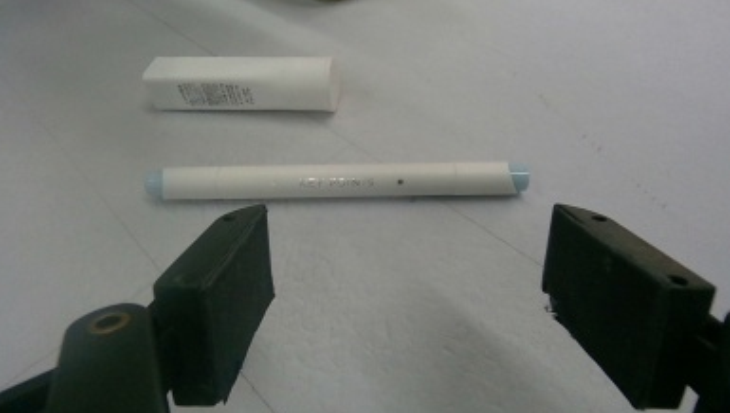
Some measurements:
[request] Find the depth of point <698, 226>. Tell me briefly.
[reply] Point <698, 226> appears at a camera distance of 151 millimeters.
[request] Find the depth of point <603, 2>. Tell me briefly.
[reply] Point <603, 2> appears at a camera distance of 264 millimeters.
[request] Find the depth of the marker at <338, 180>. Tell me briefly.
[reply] The marker at <338, 180> appears at a camera distance of 157 millimeters.
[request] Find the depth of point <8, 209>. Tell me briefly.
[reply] Point <8, 209> appears at a camera distance of 166 millimeters.
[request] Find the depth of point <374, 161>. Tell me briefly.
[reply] Point <374, 161> appears at a camera distance of 177 millimeters.
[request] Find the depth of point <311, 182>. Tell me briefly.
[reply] Point <311, 182> appears at a camera distance of 157 millimeters.
